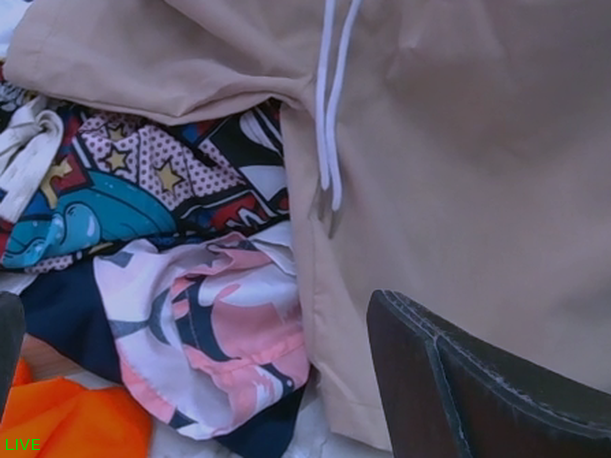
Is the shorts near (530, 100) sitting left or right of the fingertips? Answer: right
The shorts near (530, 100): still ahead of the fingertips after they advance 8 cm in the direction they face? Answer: yes
